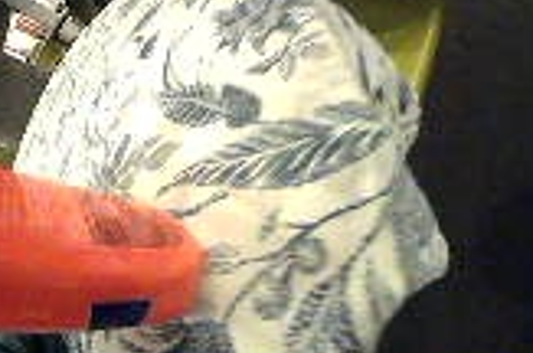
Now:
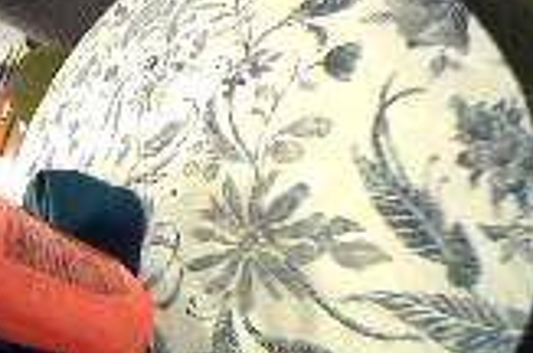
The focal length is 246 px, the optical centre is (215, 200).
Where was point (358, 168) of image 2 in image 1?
[154, 102]
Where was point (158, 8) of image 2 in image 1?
[66, 78]
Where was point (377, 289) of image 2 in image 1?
[176, 172]
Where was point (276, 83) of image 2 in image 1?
[115, 85]
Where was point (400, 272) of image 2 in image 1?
[189, 149]
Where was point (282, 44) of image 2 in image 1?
[120, 59]
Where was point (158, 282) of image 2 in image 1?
hidden
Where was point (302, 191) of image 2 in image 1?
[126, 139]
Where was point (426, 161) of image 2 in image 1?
[195, 65]
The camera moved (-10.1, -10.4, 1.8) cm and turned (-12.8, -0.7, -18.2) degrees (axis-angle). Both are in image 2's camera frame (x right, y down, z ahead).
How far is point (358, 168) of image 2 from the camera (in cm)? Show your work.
Same point in image 1: (154, 102)
Lens distortion: too large to triangulate
Estimated depth ≈ 13.9 cm
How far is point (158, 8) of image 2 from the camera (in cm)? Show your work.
Same point in image 1: (66, 78)
Lens distortion: too large to triangulate
Estimated depth ≈ 33.5 cm
